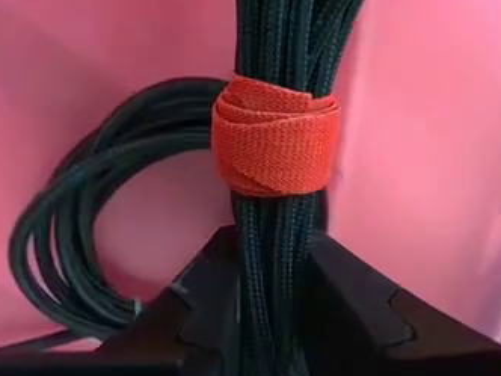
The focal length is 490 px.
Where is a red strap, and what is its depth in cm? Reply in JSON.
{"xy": [275, 136], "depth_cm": 7.9}
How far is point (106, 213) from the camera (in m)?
0.147
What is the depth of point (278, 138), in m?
0.079
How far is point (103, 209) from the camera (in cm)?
14.6
